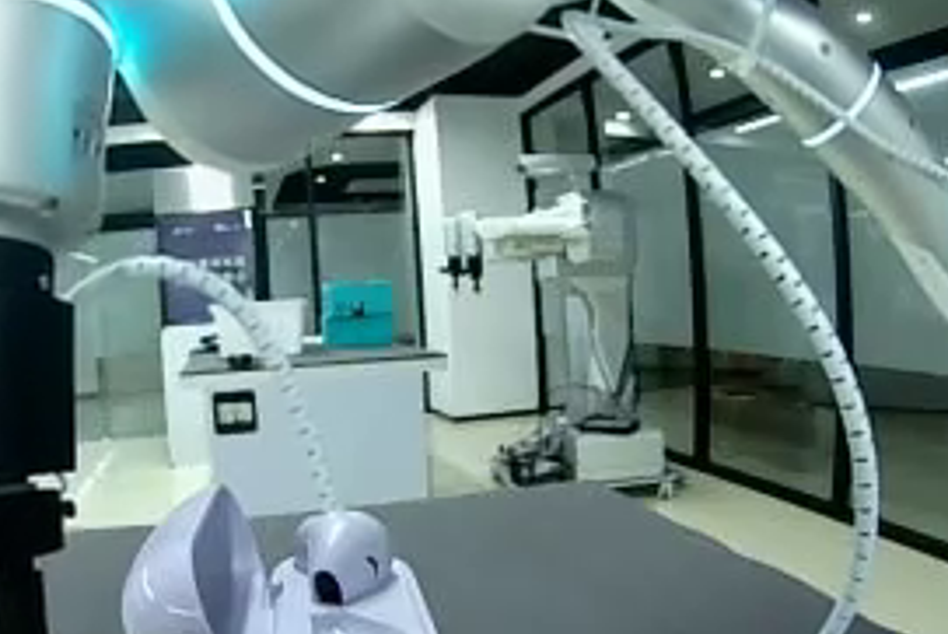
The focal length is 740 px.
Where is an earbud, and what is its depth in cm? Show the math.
Position in the image: (344, 558)
Endpoints: (342, 513), (342, 604)
Size in pixels = 604 − 513 = 91 px
True size ≈ 1.5 cm
Depth = focal length × true size ÷ size in pixels = 740 × 1.5 ÷ 91 = 12.2 cm
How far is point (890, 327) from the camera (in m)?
2.136
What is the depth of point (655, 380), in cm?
355.8
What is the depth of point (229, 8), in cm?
22.4
